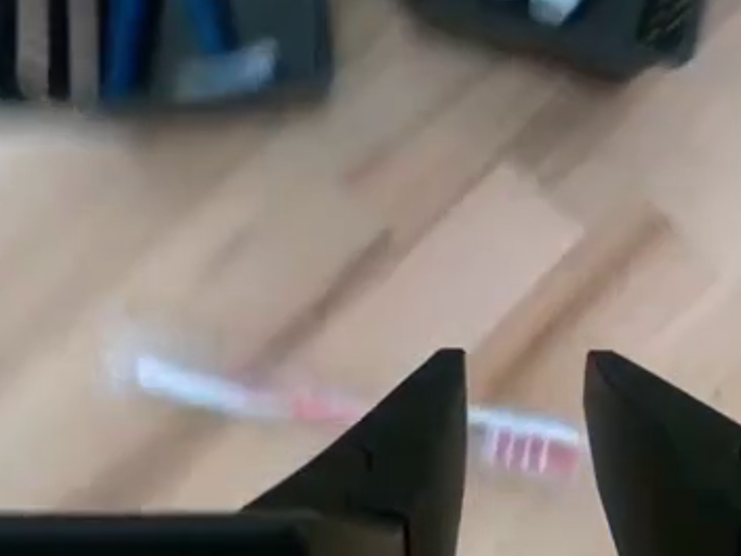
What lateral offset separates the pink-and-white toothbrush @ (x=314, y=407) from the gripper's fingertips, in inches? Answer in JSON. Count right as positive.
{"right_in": -2.6}

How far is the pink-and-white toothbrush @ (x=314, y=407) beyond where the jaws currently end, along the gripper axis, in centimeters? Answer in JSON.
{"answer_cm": 11.8}

